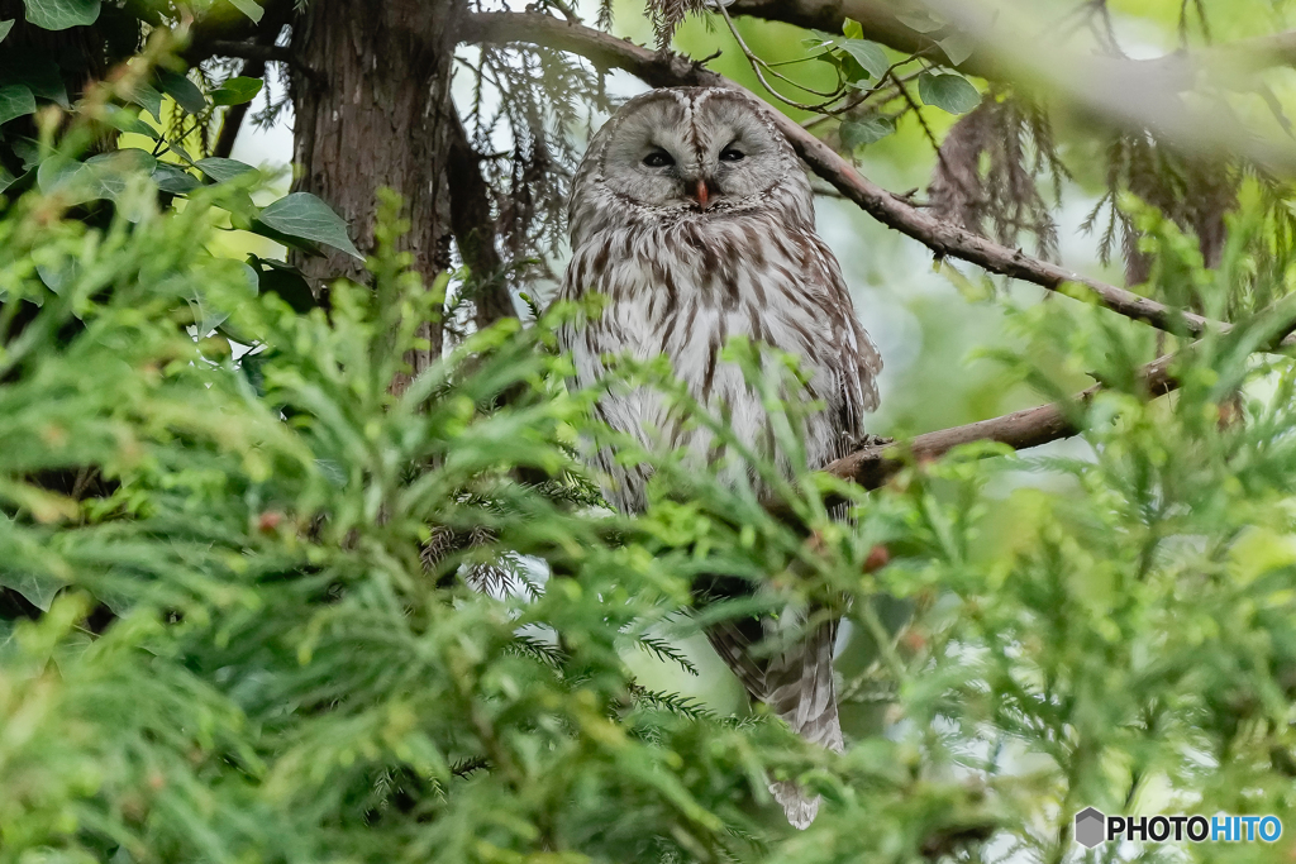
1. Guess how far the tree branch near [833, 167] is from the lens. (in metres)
About 1.31 m
